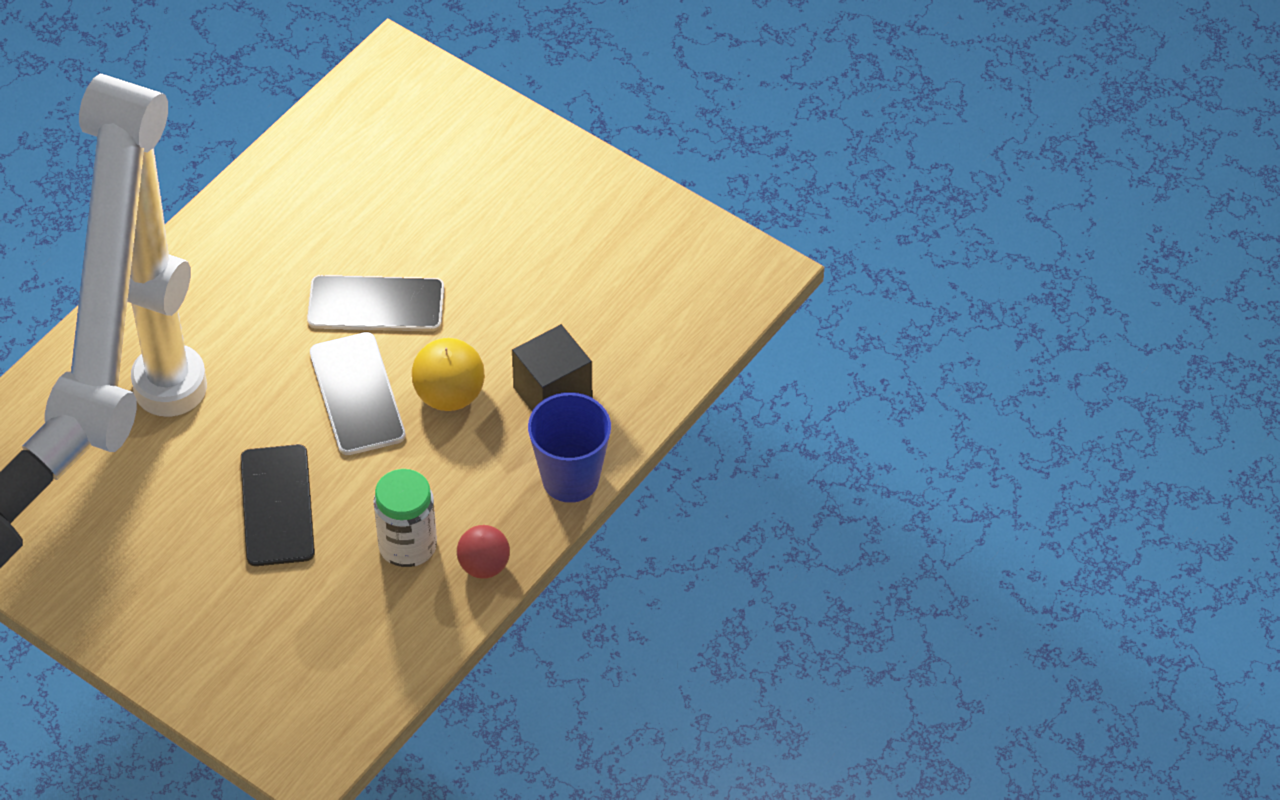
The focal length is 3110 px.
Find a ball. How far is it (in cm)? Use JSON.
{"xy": [483, 551], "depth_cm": 326.2}
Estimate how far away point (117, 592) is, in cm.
329.1
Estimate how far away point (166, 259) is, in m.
3.25
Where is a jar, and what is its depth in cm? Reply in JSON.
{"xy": [405, 518], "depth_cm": 323.5}
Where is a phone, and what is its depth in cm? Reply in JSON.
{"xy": [277, 505], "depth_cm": 334.8}
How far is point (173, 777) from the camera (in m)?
4.23
